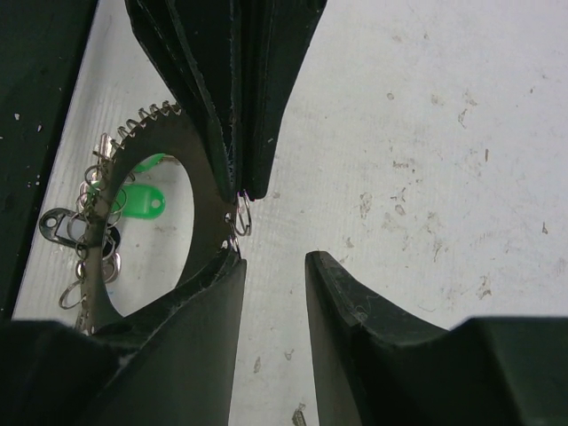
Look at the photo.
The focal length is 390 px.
1. Pixel 119,329 is how far from pixel 428,145 (meters)? Format: JSON
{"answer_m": 0.320}
2. When you look at this picture and think about how far things are from the camera, which would you say is nearer, pixel 332,220 or pixel 232,207? Format: JSON
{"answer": "pixel 232,207"}
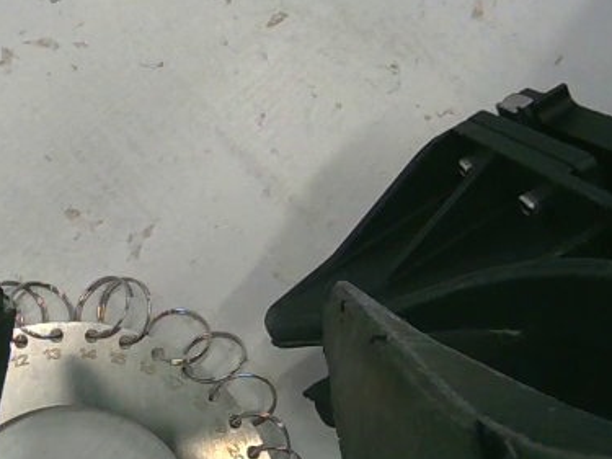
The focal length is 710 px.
3. Pixel 12,155 is how far from pixel 399,97 (meters)? Format: JSON
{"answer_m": 0.160}
4. When you look at this picture and think about how far things are from the camera, which would you say is nearer, pixel 137,309 or pixel 399,97? Format: JSON
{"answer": "pixel 137,309"}
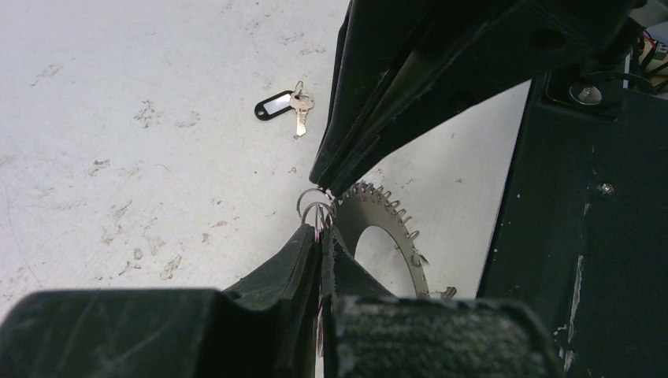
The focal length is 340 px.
5. Pixel 585,305 is how far from pixel 548,147 (meters)? Format: JSON
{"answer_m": 0.144}
6. When you look at this picture and think about how far things are from the camera, which would you say is nearer, pixel 585,305 or pixel 26,224? Format: JSON
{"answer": "pixel 585,305"}
